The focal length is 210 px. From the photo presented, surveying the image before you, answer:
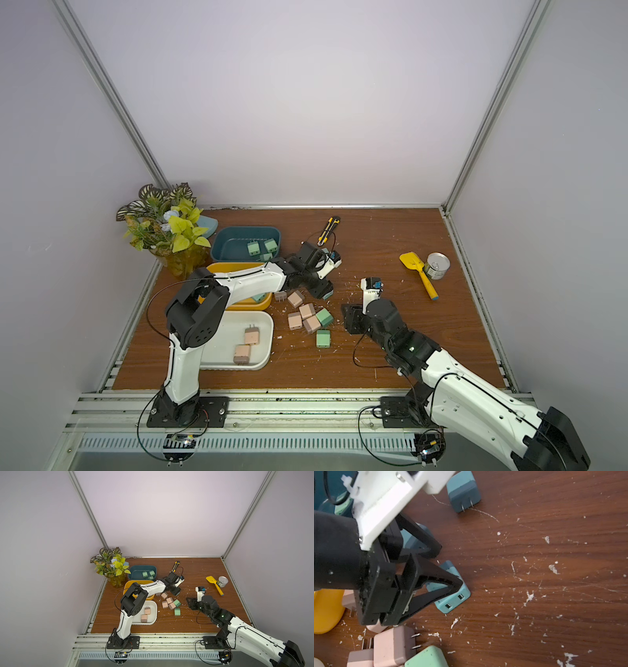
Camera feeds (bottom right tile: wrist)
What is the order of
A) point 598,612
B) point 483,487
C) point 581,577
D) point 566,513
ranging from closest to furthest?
1. point 598,612
2. point 581,577
3. point 566,513
4. point 483,487

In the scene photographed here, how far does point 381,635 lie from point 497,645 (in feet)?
0.467

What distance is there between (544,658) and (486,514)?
0.662 ft

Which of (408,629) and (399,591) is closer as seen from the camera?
(399,591)

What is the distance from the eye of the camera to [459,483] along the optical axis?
32.7cm

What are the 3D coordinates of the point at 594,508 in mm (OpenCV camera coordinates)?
(137, -62, 274)

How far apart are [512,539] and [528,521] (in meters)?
0.030

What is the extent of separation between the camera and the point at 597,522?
0.264 m

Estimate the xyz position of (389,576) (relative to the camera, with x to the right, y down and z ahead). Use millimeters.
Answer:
(-62, 5, 151)

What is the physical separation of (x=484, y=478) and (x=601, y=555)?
213mm

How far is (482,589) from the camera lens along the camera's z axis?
0.265m

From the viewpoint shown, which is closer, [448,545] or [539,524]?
[539,524]

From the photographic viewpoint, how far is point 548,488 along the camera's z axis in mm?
313

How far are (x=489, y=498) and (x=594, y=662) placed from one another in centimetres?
24.5

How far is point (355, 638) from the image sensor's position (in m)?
0.288

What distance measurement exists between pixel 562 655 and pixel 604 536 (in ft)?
0.421

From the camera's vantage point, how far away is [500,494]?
0.339 m

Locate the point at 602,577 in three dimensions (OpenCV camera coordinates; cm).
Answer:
(12.6, 1.0, 23.0)

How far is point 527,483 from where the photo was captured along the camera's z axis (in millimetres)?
331

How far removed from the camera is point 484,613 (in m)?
0.247

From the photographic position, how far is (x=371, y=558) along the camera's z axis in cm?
15.3

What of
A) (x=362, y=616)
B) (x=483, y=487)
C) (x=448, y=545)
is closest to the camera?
(x=362, y=616)
